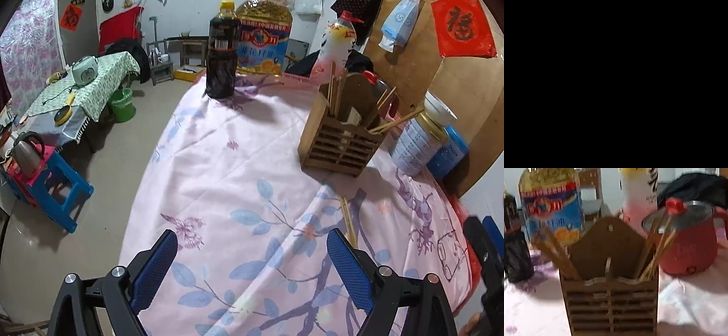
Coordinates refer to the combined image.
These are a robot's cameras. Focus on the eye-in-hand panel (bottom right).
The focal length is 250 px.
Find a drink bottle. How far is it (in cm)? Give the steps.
Pixel: (638, 179)
Edges: (621, 184), (657, 181)
Size in the image = √((657 - 621)² + (184 - 181)²) = 36 px
Real size ≈ 9.3 cm
Distance = focal length × real size / size in the image = 250 × 9.3 / 36 = 64.6 cm
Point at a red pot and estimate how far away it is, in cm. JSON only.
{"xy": [689, 243], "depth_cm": 50.2}
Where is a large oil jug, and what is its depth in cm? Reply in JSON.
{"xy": [551, 207], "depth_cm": 59.9}
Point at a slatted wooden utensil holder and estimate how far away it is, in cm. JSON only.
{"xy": [612, 300], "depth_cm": 37.3}
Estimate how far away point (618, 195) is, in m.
2.61
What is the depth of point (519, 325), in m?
0.46
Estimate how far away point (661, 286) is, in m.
0.54
